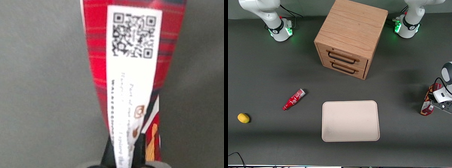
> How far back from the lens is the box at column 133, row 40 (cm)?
10.6
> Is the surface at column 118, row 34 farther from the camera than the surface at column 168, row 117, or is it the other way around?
surface at column 168, row 117
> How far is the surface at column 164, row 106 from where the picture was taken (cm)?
23.5
